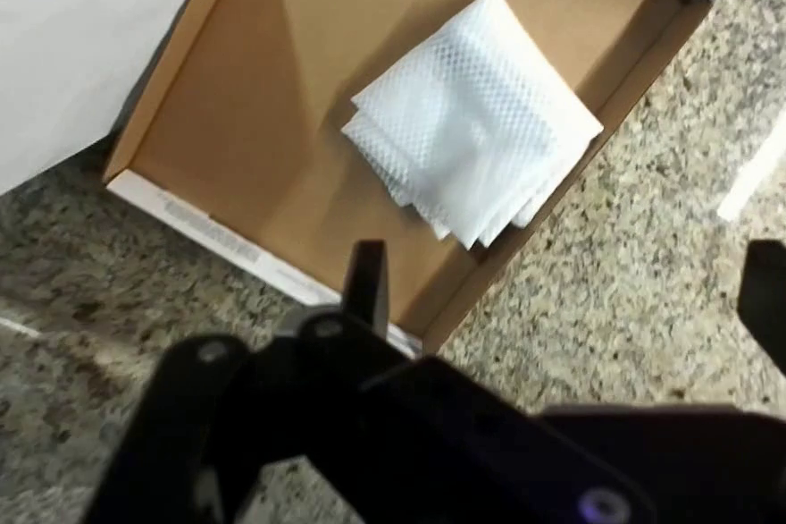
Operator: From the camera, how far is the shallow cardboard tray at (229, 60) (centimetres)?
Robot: 54.2 cm
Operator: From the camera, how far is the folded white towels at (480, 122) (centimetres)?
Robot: 52.4 cm
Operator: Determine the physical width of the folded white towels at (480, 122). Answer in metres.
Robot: 0.174 m
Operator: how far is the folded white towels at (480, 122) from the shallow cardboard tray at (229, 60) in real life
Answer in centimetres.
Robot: 21.3 cm
